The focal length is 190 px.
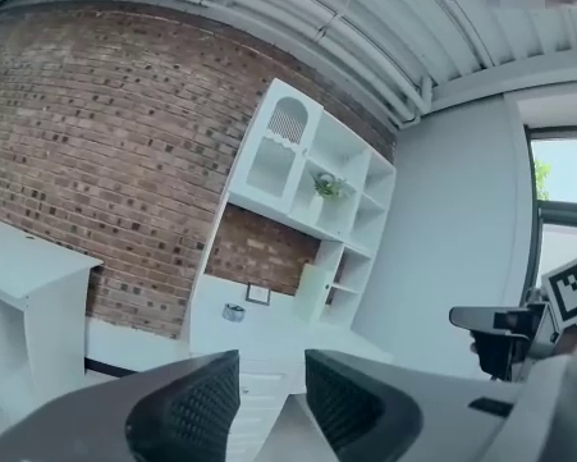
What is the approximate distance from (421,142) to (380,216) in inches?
37.83

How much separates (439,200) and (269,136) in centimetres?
128.6

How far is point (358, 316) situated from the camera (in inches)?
57.60

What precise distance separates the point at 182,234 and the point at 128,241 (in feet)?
1.03

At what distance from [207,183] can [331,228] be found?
2.688ft

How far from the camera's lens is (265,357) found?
54.2 cm

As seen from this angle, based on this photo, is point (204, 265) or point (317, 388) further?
point (204, 265)

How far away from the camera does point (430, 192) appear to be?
53.20 inches

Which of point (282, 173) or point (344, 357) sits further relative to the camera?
point (282, 173)

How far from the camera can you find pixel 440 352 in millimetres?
865

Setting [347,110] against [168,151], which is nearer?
[168,151]

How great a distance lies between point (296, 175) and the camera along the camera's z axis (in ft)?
3.13

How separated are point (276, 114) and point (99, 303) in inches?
57.09

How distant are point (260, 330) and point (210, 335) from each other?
0.803 ft

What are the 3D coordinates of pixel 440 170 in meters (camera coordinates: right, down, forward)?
(1.206, -0.500, 1.322)

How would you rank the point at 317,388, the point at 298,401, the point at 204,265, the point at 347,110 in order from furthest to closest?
1. the point at 347,110
2. the point at 298,401
3. the point at 204,265
4. the point at 317,388

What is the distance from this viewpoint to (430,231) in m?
1.25

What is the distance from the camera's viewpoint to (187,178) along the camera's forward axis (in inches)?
40.22

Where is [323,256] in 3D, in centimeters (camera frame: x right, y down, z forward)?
(22.8, 16.6, 125.2)

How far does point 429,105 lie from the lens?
1321mm

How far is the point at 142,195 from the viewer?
910 millimetres

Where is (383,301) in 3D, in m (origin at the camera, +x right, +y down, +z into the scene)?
(0.735, 0.525, 1.352)

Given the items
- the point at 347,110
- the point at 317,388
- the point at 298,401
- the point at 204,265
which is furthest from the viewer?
the point at 347,110
